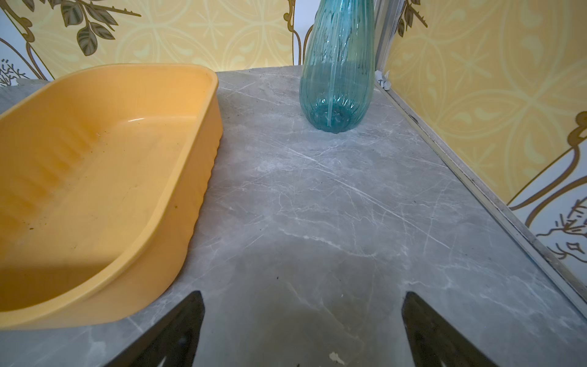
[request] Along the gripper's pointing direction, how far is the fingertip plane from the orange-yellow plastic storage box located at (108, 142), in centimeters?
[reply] About 17.3 centimeters, forward only.
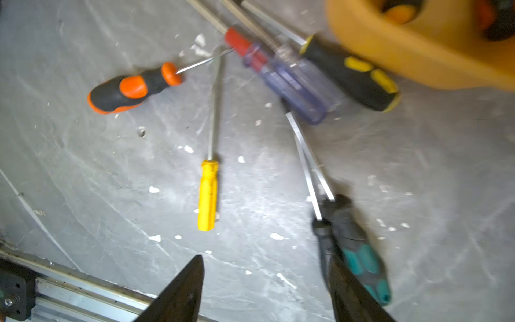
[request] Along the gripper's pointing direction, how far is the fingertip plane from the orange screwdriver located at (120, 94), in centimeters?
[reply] About 10.0 centimeters, forward only.
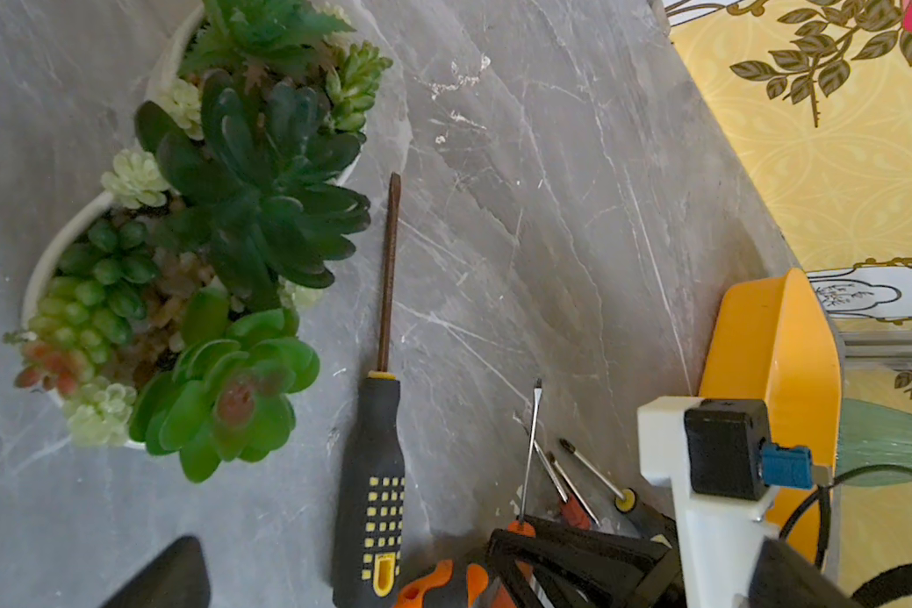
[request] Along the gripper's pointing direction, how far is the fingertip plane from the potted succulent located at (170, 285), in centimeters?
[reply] About 9.9 centimeters, forward only.
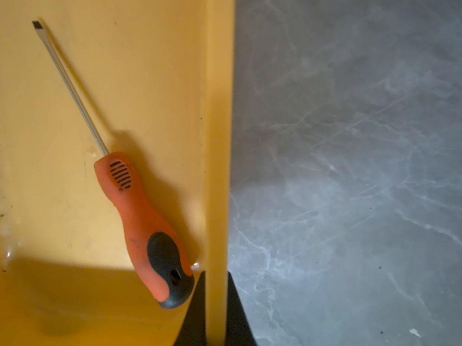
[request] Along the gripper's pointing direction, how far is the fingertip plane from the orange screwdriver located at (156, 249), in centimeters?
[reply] About 2.2 centimeters, forward only.
